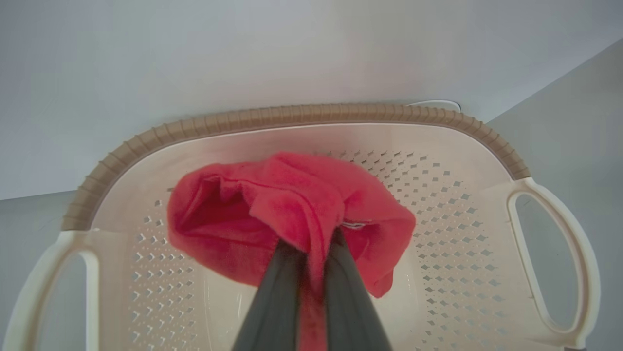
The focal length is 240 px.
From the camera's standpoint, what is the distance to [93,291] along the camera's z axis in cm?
14.3

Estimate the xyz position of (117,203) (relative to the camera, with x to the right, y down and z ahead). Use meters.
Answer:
(-0.134, 0.010, 0.162)

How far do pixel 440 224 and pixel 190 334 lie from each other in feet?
0.873

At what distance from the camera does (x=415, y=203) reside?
0.840 ft

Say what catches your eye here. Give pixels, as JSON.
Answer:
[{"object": "basket", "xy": [487, 253]}, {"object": "clothes", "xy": [292, 215]}]

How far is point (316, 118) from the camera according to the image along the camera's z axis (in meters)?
0.177

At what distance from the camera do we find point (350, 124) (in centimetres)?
18.8

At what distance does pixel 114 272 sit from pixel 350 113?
0.201 m

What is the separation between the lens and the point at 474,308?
0.199 metres

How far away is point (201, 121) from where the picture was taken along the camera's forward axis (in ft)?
0.517

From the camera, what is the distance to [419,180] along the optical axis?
0.779ft

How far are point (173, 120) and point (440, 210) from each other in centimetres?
24.7

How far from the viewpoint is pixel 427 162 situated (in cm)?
22.0

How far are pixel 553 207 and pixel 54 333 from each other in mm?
435

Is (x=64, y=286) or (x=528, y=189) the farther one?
(x=64, y=286)

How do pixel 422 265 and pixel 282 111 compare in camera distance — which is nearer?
pixel 282 111

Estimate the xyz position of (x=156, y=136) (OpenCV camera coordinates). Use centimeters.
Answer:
(-10.2, -3.4, 15.6)
